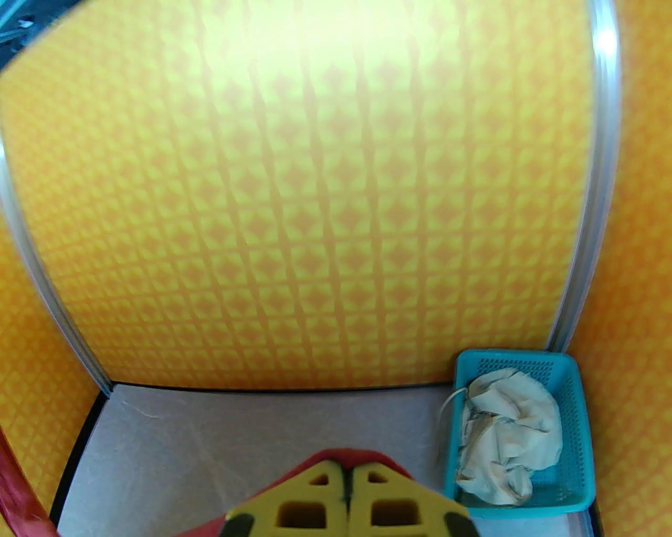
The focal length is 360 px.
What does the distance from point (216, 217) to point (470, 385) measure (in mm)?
550

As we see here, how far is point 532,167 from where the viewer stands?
1.565 ft

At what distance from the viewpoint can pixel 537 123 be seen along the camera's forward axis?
17.16 inches

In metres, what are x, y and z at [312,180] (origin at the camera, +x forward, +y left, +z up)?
(0.512, 0.036, 0.159)

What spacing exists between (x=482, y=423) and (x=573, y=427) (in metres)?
0.196

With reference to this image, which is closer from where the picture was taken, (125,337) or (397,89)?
(397,89)

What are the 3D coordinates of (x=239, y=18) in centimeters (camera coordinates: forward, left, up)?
(37.1, 14.0, 38.4)

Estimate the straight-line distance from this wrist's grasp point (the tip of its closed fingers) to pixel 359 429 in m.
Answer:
0.634

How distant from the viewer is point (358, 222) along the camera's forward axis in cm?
54.8

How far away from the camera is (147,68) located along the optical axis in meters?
0.403

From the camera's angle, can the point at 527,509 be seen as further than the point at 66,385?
No

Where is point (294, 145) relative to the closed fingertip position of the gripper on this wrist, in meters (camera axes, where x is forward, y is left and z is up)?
(0.393, 0.065, 0.256)

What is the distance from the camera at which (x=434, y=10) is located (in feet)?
1.173

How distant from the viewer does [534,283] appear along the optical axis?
1.957 ft

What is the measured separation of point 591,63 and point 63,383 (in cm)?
135.8

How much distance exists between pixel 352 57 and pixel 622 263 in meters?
0.517

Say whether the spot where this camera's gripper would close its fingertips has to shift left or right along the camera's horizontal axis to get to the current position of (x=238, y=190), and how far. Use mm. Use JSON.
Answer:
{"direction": "left", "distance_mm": 157}

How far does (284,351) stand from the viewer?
2.313 feet

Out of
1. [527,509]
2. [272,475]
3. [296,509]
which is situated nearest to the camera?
[296,509]

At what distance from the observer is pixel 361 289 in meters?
0.618

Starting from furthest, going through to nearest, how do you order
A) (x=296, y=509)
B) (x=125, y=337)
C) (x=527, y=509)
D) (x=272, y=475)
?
(x=125, y=337) → (x=272, y=475) → (x=527, y=509) → (x=296, y=509)

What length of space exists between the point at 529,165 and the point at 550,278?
0.774 feet

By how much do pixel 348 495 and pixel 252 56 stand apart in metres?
0.519

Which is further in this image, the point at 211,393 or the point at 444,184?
the point at 211,393

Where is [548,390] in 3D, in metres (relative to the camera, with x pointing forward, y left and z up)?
(0.640, -0.461, -0.228)

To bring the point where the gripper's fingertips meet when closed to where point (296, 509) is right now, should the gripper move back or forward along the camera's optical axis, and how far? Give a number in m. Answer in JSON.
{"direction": "back", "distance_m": 0.021}

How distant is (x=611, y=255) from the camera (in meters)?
0.452
